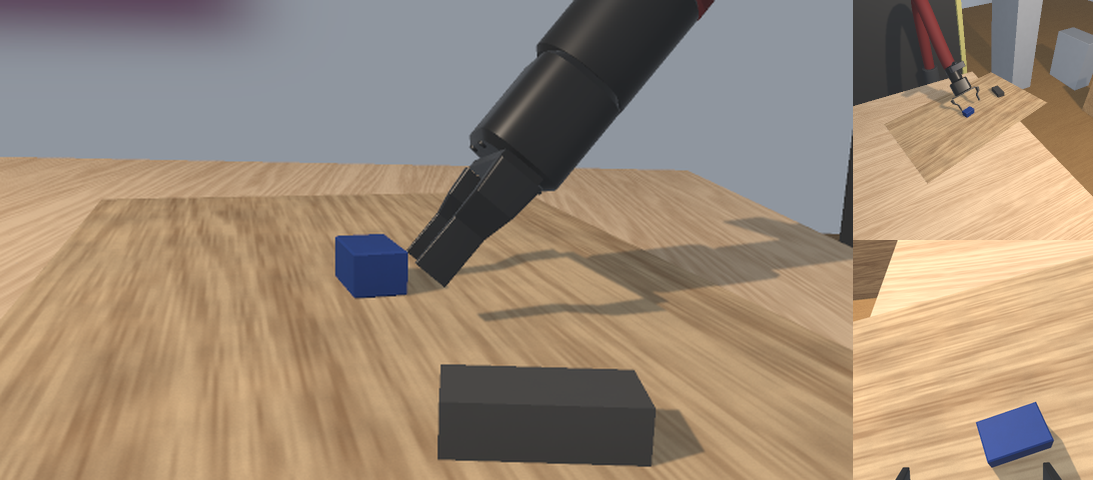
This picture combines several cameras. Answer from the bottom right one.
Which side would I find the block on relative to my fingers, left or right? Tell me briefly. My answer: right.
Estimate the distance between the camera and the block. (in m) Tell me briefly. The camera is 0.163 metres from the block.
